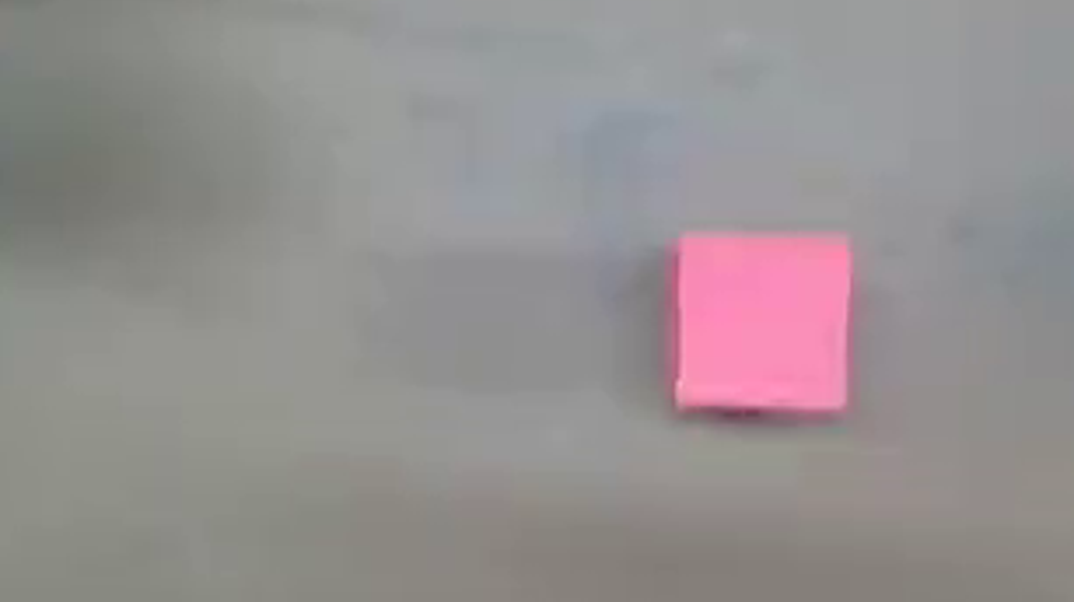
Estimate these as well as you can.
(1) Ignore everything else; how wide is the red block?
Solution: around 6.4 cm
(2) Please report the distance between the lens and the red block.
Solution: around 47.8 cm
